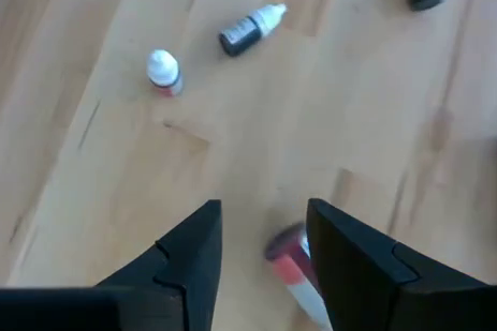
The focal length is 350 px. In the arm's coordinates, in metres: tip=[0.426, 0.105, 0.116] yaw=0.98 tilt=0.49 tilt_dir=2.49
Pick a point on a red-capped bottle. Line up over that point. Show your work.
Red-capped bottle: pixel (296, 273)
Where the gripper would land: (248, 212)
Gap right in the picture ≈ 0.025 m
Gap up in the picture ≈ -0.034 m
Picture right, in the arm's axes = (cos(yaw), sin(yaw)) = (cos(0.98), sin(0.98)) = (0.557, 0.830)
Picture up, in the arm's axes = (-sin(yaw), cos(yaw)) = (-0.830, 0.557)
Move = gap right × picture right + gap up × picture up = 0.025 × (0.557, 0.830) + (-0.034) × (-0.830, 0.557) = (0.042, 0.002) m
Target = tip + move = (0.426, 0.105) + (0.042, 0.002) = (0.468, 0.107) m
Length of the move = √(0.042² + 0.002²) = 0.042 m
Already lined up (within 0.02 m)? 0.042 ≥ 0.02, so no
